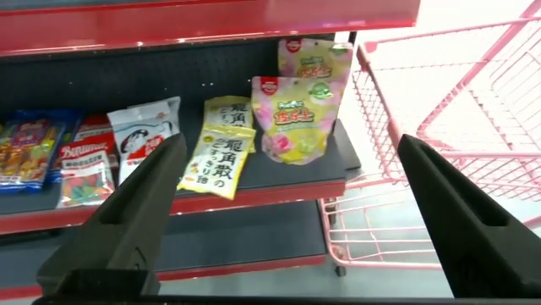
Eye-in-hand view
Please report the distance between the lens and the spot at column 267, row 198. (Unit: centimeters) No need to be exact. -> 63
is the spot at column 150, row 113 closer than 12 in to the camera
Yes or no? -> No.
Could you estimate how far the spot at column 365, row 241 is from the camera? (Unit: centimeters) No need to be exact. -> 100
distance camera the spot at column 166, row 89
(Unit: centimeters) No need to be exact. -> 73
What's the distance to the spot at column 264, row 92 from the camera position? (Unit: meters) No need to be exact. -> 0.56
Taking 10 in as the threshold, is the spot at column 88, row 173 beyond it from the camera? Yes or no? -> Yes.
